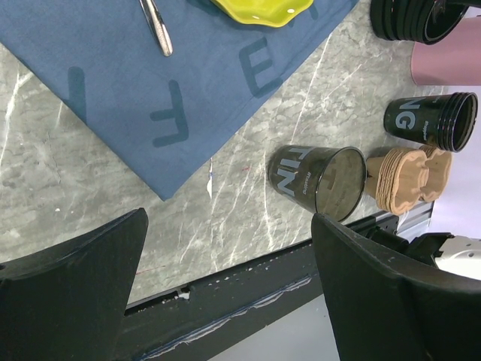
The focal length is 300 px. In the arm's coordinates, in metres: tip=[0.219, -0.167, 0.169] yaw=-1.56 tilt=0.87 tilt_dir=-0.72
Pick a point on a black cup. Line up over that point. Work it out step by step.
Black cup: at (318, 176)
Spot straight below the gripper: (132, 165)
Error right in the image ≈ 0.160 m
Error up in the image ≈ -0.018 m
Image right, in the arm's axes = (cos(yaw), sin(yaw)) = (cos(-1.56), sin(-1.56)) = (0.011, -1.000)
Image up, in the arm's axes = (-sin(yaw), cos(yaw)) = (1.000, 0.011)
Move = error right × image right + error up × image up = 0.160 × (0.011, -1.000) + (-0.018) × (1.000, 0.011) = (-0.016, -0.160) m
Goal = tip + move = (0.219, -0.167) + (-0.016, -0.160) = (0.203, -0.327) m
Length of the move = √((-0.016)² + (-0.160)²) = 0.161 m
Lined up already (within 0.02 m)? 0.161 ≥ 0.02, so no
